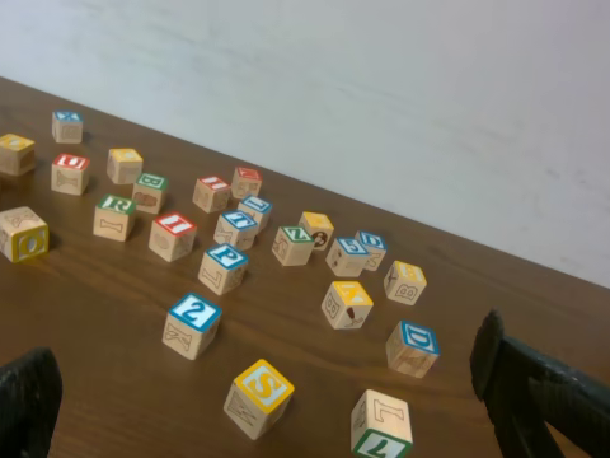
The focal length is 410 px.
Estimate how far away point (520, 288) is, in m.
0.538
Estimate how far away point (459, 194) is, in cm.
58.4
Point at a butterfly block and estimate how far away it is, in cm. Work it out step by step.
Pixel: (346, 303)
Opposite edges: (322, 305), (371, 305)
Apparent size = 371 - 322 = 49 px
Real size ≈ 4.4 cm
Depth = focal length × real size / apparent size = 410 × 4.4 / 49 = 36.8 cm
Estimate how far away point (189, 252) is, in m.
0.399
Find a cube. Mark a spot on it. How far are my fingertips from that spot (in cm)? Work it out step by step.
Where the fingertips would meet: pixel (258, 378), depth ≈ 9.5 cm
Cube: pixel (193, 317), depth ≈ 28.8 cm
Forward = object depth - fingertip depth = 28.8 - 9.5 = 19.3 cm
Right of the fingertips ≈ -4.5 cm
Down from the fingertips ≈ 2.8 cm
Total distance = √(forward² + right² + down²) = √(19.3² + (-4.5)² + 2.8²) = 20.0 cm
